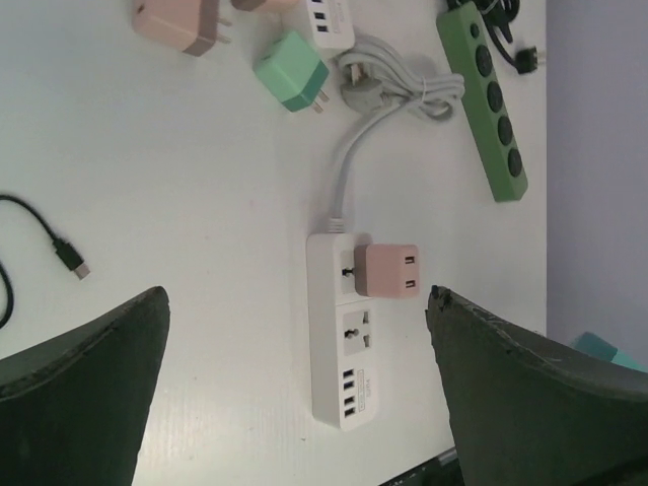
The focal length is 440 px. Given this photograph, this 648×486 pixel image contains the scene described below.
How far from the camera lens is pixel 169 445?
0.905 feet

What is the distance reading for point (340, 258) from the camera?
1.132 feet

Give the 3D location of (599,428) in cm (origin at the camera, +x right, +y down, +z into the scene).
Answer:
(4.0, 2.7, 6.5)

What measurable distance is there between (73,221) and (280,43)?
19.0 centimetres

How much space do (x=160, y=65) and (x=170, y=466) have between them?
25.9 cm

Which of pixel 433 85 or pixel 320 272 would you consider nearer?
pixel 320 272

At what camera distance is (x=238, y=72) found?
31.5 centimetres

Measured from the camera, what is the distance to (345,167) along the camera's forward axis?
15.04 inches

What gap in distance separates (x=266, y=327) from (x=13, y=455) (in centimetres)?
26.6

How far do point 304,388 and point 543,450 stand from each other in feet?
0.967

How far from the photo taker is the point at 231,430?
12.13 inches

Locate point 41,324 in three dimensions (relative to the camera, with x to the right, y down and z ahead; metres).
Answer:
(-0.153, 0.044, 0.226)

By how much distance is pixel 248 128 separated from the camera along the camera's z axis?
321 millimetres

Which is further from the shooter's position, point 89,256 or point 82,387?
point 89,256

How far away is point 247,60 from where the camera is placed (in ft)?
1.054

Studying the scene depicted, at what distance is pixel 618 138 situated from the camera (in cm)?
69.8

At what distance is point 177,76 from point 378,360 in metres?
0.304

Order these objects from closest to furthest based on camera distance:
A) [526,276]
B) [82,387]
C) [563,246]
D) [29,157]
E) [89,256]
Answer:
[82,387] < [29,157] < [89,256] < [526,276] < [563,246]

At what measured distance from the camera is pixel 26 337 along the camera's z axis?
22.1 centimetres

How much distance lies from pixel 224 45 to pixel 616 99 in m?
0.664

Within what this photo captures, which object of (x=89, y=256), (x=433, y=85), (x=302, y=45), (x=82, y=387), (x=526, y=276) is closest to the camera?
(x=82, y=387)

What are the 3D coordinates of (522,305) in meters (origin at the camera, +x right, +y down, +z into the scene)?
(0.292, 0.093, 0.654)

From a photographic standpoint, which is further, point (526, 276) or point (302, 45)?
point (526, 276)
